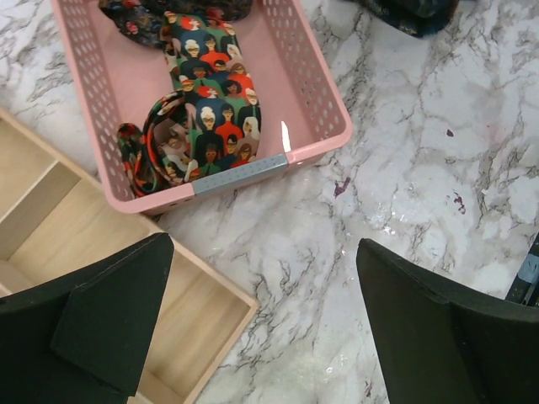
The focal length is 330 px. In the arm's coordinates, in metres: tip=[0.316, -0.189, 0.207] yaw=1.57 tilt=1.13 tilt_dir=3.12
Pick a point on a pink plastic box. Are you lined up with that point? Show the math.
Pink plastic box: pixel (120, 76)
Going straight down, the gripper lands at: (256, 272)
Gap right in the picture ~ -0.152 m
Gap up in the picture ~ 0.211 m
Picture right, in the arm's axes = (cos(yaw), sin(yaw)) = (cos(1.57), sin(1.57)) = (0.001, 1.000)
Picture up, in the arm's axes = (-sin(yaw), cos(yaw)) = (-1.000, 0.001)
Move = gap right * picture right + gap up * picture up = -0.152 * (0.001, 1.000) + 0.211 * (-1.000, 0.001) = (-0.211, -0.152) m
Goal = tip + move = (0.316, -0.189) + (-0.211, -0.152) = (0.105, -0.341) m
Distance to move = sqrt((-0.211)**2 + (-0.152)**2) = 0.260 m
Lined up (within 0.02 m)? 0.260 >= 0.02, so no
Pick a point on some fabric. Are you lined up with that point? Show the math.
Fabric: pixel (137, 18)
Going straight down, the gripper lands at: (256, 272)
Gap right in the picture ~ -0.124 m
Gap up in the picture ~ 0.248 m
Picture right, in the arm's axes = (cos(yaw), sin(yaw)) = (cos(1.57), sin(1.57)) = (0.001, 1.000)
Picture up, in the arm's axes = (-sin(yaw), cos(yaw)) = (-1.000, 0.001)
Move = gap right * picture right + gap up * picture up = -0.124 * (0.001, 1.000) + 0.248 * (-1.000, 0.001) = (-0.248, -0.124) m
Goal = tip + move = (0.316, -0.189) + (-0.248, -0.124) = (0.068, -0.313) m
Distance to move = sqrt((-0.248)**2 + (-0.124)**2) = 0.277 m
Lined up (within 0.02 m)? 0.277 >= 0.02, so no
